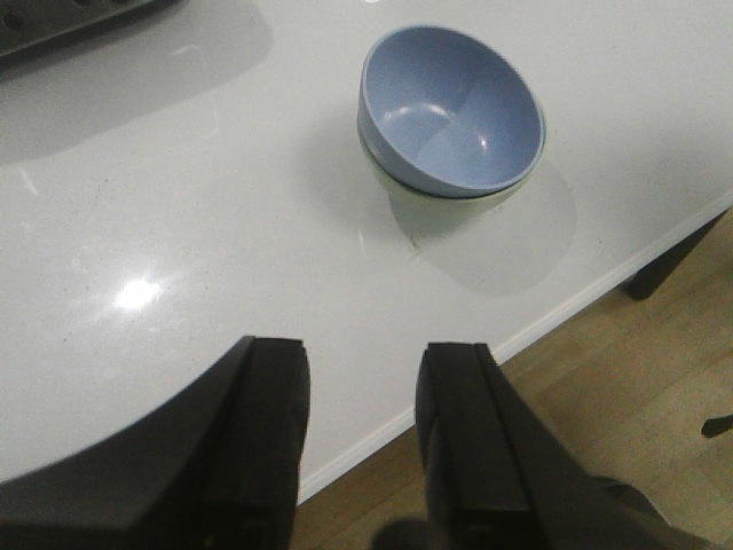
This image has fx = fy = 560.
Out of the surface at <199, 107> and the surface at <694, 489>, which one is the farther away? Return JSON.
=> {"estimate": "surface at <694, 489>"}
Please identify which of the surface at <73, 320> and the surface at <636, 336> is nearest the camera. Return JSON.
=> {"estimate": "surface at <73, 320>"}
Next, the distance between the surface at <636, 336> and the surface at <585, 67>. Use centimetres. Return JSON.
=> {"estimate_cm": 86.0}
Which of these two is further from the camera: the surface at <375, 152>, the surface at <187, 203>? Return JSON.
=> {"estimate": "surface at <187, 203>"}
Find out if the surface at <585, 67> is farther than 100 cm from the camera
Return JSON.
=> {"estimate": false}
